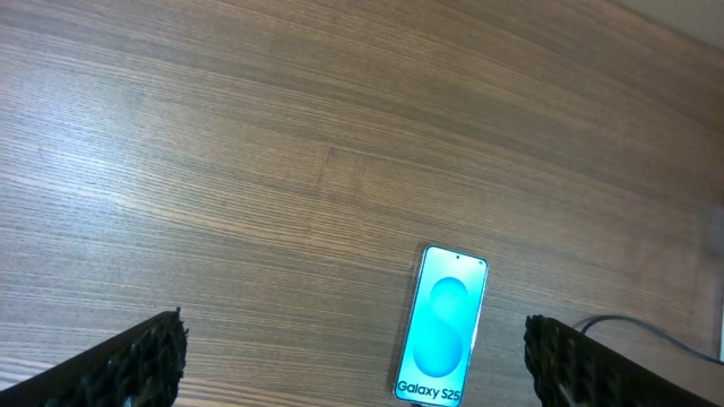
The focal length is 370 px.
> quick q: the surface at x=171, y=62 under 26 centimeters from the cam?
no
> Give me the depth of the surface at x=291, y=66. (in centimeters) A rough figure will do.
About 35 centimeters from the camera.
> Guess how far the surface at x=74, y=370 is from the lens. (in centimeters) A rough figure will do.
6 centimeters.
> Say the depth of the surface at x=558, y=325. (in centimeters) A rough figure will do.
Roughly 9 centimeters.
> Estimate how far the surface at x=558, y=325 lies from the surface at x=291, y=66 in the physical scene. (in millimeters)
327 millimeters
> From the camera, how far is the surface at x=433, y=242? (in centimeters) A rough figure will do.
Looks like 37 centimeters.
